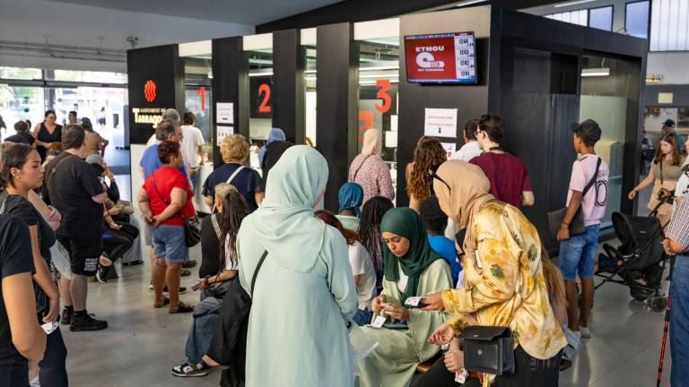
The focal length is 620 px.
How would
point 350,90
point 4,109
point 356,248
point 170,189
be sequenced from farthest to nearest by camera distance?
point 4,109, point 350,90, point 170,189, point 356,248

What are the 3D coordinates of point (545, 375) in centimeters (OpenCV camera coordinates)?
(80, 73, 248)

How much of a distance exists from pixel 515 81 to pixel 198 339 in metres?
4.65

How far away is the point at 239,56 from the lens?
952 centimetres

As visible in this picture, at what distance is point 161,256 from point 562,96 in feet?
16.5

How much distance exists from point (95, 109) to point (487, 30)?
49.5 ft

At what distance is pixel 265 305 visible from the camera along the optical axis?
7.97 feet

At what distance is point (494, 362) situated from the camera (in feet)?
7.82

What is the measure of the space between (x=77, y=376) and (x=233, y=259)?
138cm

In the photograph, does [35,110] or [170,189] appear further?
[35,110]

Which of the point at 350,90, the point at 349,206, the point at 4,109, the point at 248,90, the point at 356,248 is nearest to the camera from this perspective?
the point at 356,248

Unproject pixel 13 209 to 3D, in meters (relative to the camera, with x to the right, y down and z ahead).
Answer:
(-1.55, 0.07, 2.91)

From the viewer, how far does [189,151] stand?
30.4ft

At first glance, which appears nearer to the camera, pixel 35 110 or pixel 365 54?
pixel 365 54

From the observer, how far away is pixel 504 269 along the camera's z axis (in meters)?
2.36

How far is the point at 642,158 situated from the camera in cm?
1748

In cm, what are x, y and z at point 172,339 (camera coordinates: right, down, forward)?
(-140, 120, 508)

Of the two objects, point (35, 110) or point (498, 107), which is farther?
point (35, 110)

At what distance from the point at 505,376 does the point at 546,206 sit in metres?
5.43

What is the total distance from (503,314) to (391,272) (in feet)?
3.58

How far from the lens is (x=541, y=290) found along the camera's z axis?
243 cm

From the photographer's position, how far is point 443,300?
100 inches

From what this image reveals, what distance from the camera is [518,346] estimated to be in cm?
244
